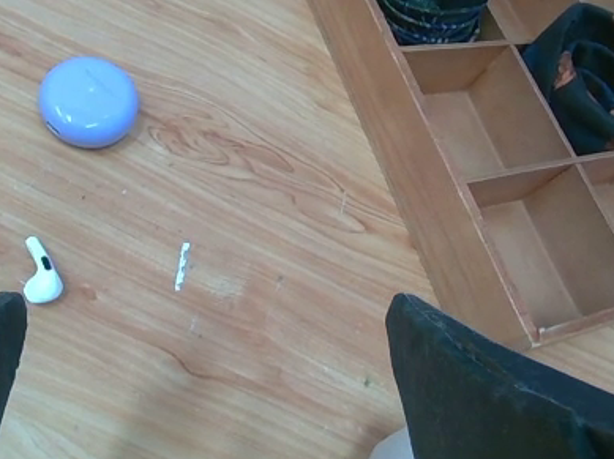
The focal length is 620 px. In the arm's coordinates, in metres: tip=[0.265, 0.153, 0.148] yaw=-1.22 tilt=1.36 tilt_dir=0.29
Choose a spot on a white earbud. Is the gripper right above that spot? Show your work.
White earbud: pixel (43, 287)
Going straight down, the gripper lands at: (128, 416)
Offset right in the picture ≈ -0.043 m
Offset up in the picture ≈ 0.050 m
Picture right, in the arm's axes = (cos(yaw), sin(yaw)) = (cos(-1.22), sin(-1.22)) = (0.344, -0.939)
Picture up, in the arm's axes = (-sin(yaw), cos(yaw)) = (0.939, 0.344)
Move = offset right × picture right + offset up × picture up = -0.043 × (0.344, -0.939) + 0.050 × (0.939, 0.344) = (0.032, 0.058) m
New position = tip + move = (0.265, 0.153) + (0.032, 0.058) = (0.297, 0.211) m
Length of the move = √(0.032² + 0.058²) = 0.066 m
Lined up (within 0.02 m)? 0.066 ≥ 0.02, so no
